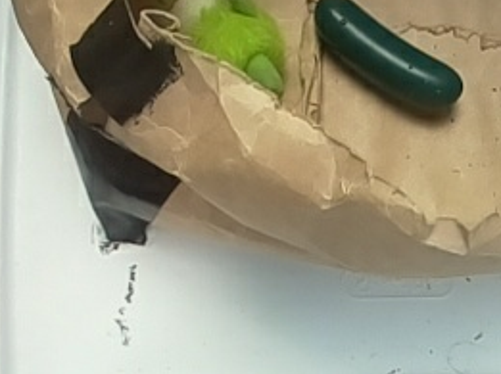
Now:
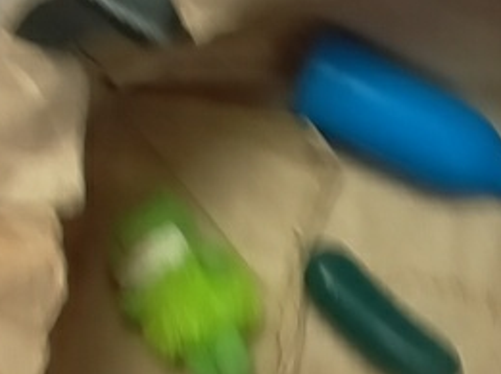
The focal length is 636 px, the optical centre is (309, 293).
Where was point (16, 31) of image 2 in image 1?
out of view
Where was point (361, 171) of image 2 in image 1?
out of view
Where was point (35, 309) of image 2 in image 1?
out of view
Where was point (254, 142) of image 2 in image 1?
out of view
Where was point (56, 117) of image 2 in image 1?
out of view
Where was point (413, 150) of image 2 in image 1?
out of view
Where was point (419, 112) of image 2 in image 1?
out of view
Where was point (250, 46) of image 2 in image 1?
out of view
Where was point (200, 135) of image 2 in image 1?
out of view
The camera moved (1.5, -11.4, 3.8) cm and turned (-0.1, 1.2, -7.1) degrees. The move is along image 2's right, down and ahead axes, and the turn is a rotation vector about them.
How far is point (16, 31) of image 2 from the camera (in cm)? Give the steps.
In image 1: out of view, so can't triangulate
Estimated depth: about 14.2 cm
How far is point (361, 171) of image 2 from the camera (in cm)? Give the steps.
In image 1: out of view, so can't triangulate
Estimated depth: about 26.2 cm
